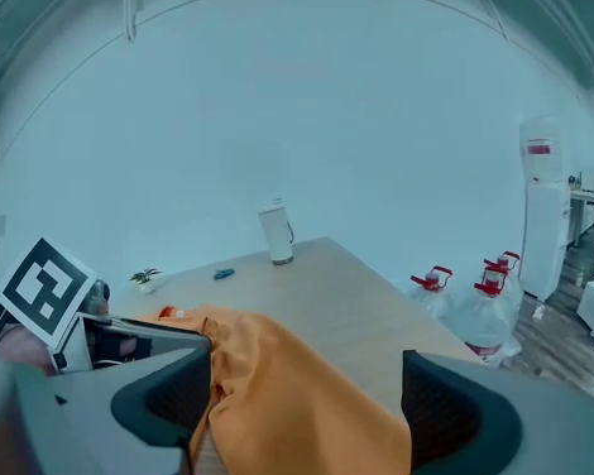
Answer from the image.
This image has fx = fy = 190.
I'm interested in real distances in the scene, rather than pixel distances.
- Euclidean point (134, 253)–point (427, 125): 1526 mm
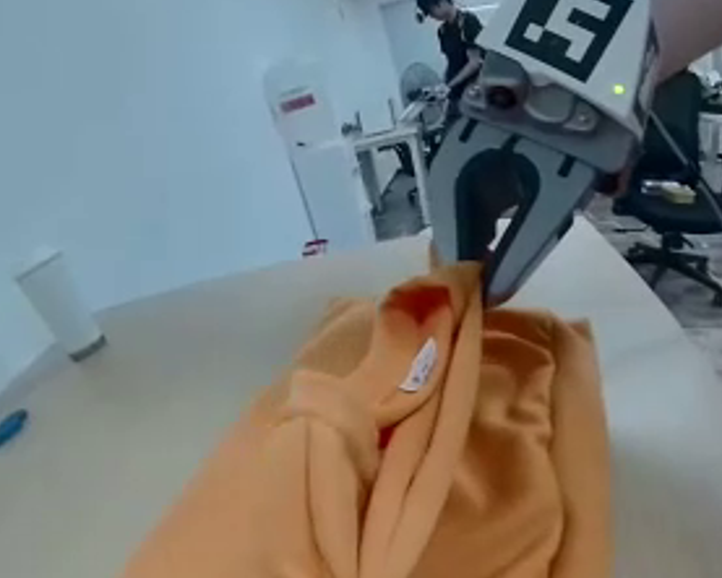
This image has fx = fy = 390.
- Euclidean point (332, 173)–point (681, 209): 1641 mm
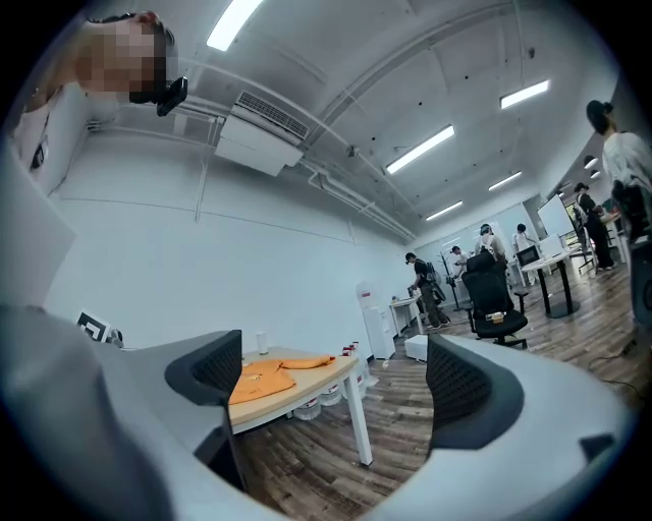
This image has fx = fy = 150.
- Euclidean point (314, 384)–point (364, 270): 2610 mm
